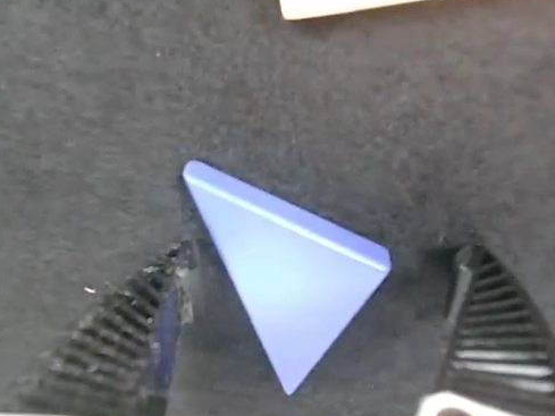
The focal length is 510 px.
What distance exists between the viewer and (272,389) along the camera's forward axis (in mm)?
147

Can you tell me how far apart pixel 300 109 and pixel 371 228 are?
33 mm

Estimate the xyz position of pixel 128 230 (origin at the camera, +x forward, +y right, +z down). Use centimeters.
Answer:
(12.5, -3.7, 0.6)

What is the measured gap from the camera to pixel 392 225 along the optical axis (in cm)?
11.9

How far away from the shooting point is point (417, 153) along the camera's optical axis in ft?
0.364

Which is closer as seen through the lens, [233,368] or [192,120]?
[192,120]

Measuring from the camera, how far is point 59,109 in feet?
0.366

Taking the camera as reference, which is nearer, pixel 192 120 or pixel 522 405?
pixel 522 405

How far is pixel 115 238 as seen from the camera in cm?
12.6

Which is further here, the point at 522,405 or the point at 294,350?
the point at 294,350

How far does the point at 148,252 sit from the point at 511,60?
91 mm

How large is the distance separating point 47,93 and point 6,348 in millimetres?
81

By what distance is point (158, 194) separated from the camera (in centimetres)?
12.0

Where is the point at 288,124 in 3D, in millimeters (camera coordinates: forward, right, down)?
(110, 2, -18)

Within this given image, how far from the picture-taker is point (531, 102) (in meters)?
0.104

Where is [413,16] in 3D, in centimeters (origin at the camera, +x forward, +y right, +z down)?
(9.9, 2.6, -3.7)

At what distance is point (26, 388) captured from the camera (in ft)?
0.272

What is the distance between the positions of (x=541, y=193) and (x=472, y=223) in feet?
0.051

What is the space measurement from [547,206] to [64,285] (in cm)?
11.8

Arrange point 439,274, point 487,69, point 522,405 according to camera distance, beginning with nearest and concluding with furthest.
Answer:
point 522,405
point 487,69
point 439,274

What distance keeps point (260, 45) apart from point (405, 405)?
0.104 metres

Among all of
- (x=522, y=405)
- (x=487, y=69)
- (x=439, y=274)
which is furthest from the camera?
(x=439, y=274)

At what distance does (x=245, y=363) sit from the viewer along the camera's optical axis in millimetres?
143
